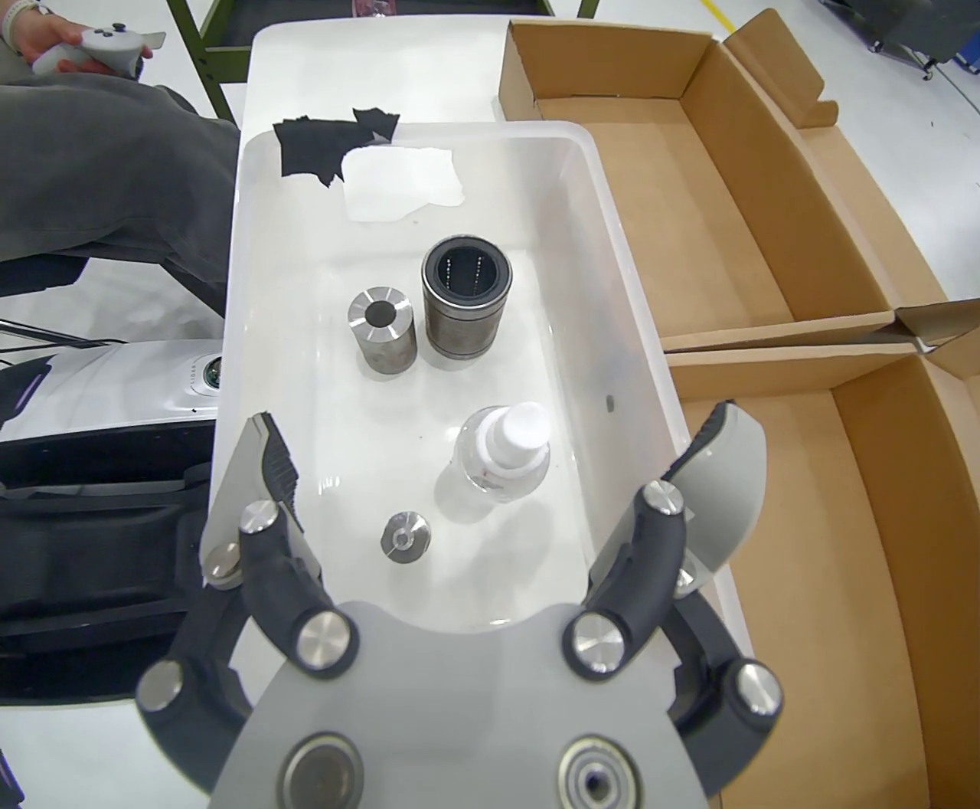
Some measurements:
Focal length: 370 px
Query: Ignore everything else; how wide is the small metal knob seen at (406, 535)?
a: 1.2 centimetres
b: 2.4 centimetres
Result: b
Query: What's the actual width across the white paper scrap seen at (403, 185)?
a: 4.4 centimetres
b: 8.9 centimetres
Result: a
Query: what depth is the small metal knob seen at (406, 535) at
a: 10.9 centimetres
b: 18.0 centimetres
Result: b
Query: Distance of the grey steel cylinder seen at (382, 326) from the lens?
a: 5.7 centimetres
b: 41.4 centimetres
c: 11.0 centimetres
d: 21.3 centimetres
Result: d
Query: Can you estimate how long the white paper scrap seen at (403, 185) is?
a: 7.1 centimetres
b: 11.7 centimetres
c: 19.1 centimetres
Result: a
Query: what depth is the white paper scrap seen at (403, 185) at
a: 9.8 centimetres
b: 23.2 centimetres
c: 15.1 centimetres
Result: b
